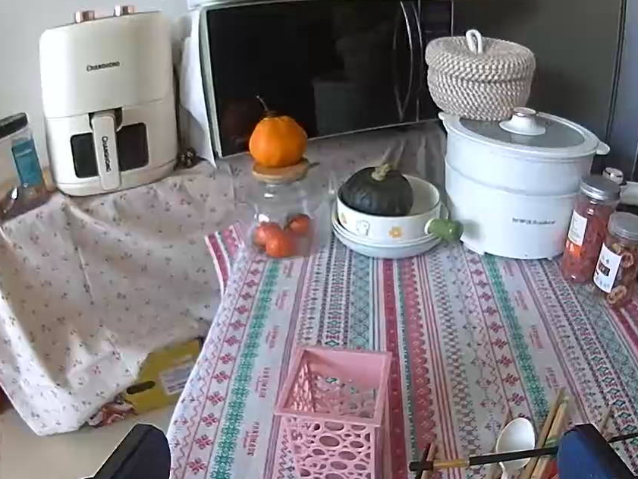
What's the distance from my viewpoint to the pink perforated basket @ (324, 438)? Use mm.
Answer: 340 mm, roughly.
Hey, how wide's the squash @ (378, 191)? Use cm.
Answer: roughly 10.4 cm
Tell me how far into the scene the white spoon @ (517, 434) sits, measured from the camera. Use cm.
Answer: Roughly 40.7 cm from the viewpoint.
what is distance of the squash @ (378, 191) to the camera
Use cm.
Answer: Roughly 63.5 cm.
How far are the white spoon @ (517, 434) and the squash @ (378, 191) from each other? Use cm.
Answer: My estimate is 37.7 cm.
